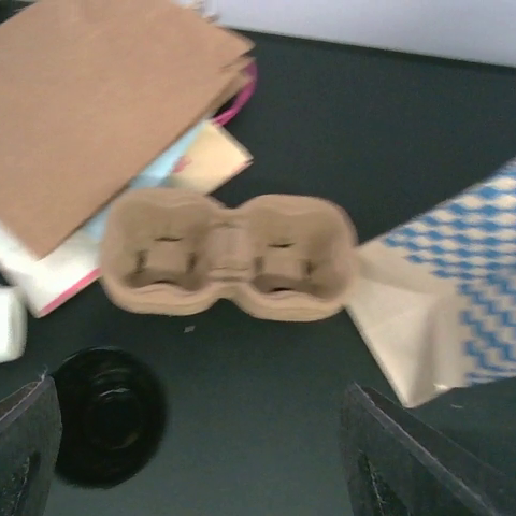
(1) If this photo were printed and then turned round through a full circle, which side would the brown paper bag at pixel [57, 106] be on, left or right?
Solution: Left.
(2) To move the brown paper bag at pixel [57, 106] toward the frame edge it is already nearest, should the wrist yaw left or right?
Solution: Right.
